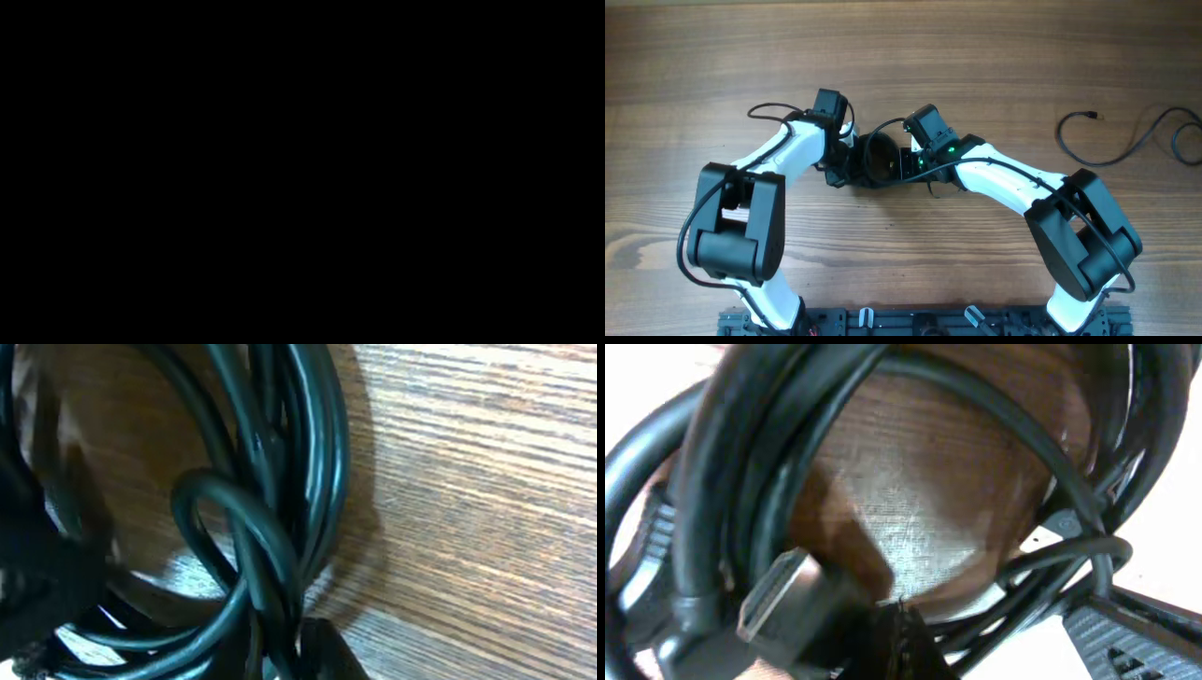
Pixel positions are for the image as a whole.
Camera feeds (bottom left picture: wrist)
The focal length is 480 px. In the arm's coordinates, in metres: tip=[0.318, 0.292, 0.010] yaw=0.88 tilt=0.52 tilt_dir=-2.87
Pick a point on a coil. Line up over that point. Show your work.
Coil: pixel (292, 424)
Going straight down, the gripper lands at: (292, 634)
Offset right in the image ≈ -0.003 m
Offset up in the image ≈ 0.043 m
Image right, in the arm's axes = (cos(yaw), sin(yaw)) = (cos(0.88), sin(0.88)) = (0.637, 0.771)
Image up, in the arm's axes = (-sin(yaw), cos(yaw)) = (-0.771, 0.637)
Move = offset right × image right + offset up × image up = -0.003 × (0.637, 0.771) + 0.043 × (-0.771, 0.637) = (-0.035, 0.025) m
Target = tip + move = (0.318, 0.292) + (-0.035, 0.025) = (0.283, 0.317) m
Distance to move = √((-0.035)² + 0.025²) = 0.043 m
Lined up to begin with (within 0.02 m)? 0.043 ≥ 0.02, so no
